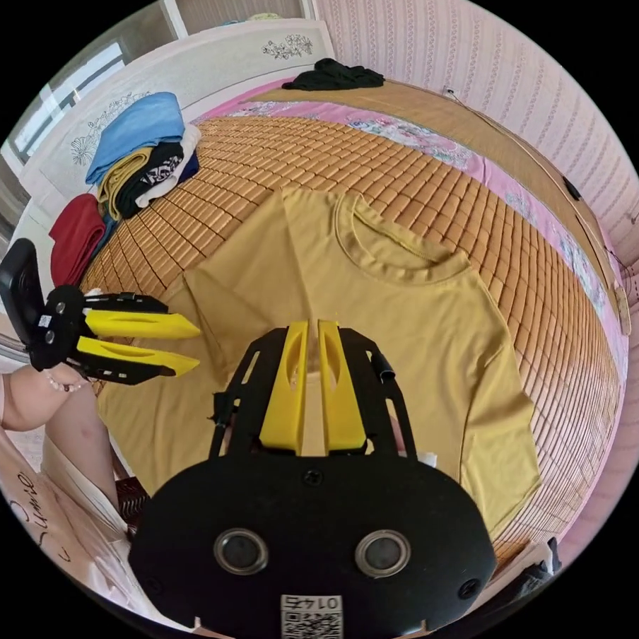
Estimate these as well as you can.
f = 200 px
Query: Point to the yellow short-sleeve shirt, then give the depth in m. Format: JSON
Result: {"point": [405, 307], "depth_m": 0.229}
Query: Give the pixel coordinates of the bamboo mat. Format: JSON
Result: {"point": [398, 166]}
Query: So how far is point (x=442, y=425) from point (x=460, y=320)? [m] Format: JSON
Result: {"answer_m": 0.130}
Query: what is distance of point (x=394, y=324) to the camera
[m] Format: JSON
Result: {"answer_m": 0.225}
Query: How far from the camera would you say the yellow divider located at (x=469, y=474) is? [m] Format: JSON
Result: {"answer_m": null}
